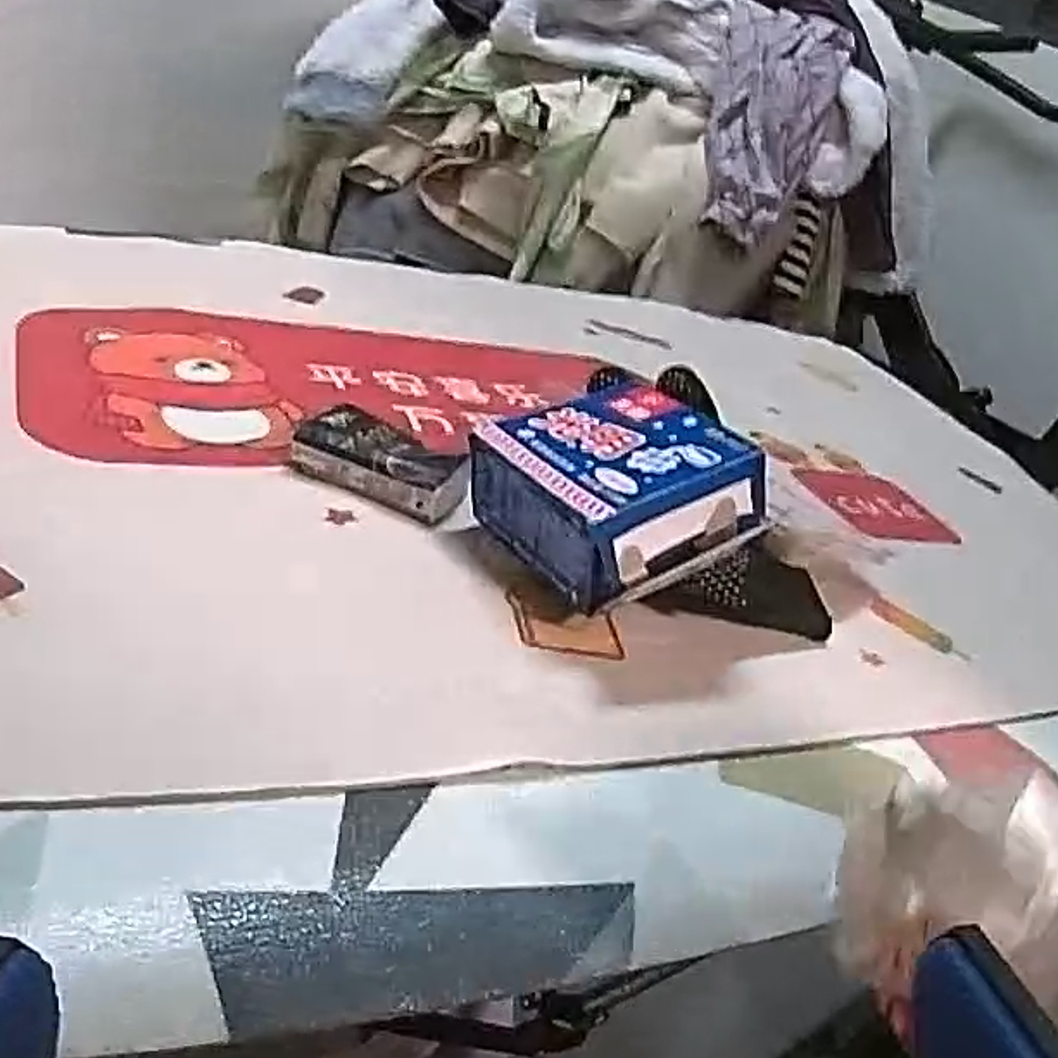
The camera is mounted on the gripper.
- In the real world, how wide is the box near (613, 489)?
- 10.2 cm
